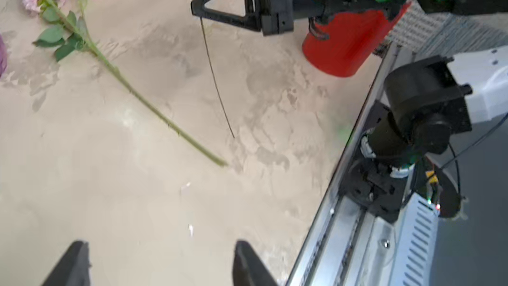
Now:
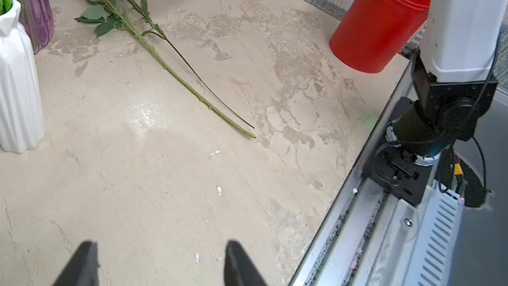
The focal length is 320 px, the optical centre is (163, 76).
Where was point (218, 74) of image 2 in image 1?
[188, 93]
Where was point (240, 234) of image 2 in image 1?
[215, 280]
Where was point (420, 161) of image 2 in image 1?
[395, 173]
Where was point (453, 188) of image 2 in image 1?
[428, 198]
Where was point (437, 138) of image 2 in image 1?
[412, 152]
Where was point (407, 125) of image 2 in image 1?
[381, 137]
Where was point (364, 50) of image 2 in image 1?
[338, 53]
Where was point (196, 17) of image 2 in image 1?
[163, 30]
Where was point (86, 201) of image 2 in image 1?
[45, 261]
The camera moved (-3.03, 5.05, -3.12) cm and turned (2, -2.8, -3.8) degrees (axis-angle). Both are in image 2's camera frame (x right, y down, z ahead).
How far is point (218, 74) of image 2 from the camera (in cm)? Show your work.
Match in image 1: (188, 93)
Lens distortion: small
Without the rotation = (188, 93) rotated by (-2, 2.8, 3.8) degrees = (202, 106)
Shift in y = 106 - 74 = 32 px
Pixels from centre = 106 - 76 = 30 px
Depth = (focal length × move down - pixels from centre × move ahead) / shift = (320 × 5.05 - 30 × (-3.12)) / 32 = (1616 - (-93.6)) / 32 = 1709.6 / 32 = 53.4 cm
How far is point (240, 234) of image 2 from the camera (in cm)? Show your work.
Match in image 1: (215, 280)
Lens distortion: small, but non-square pixels can throw off triangulation
Depth by eye ≈ 36.3 cm
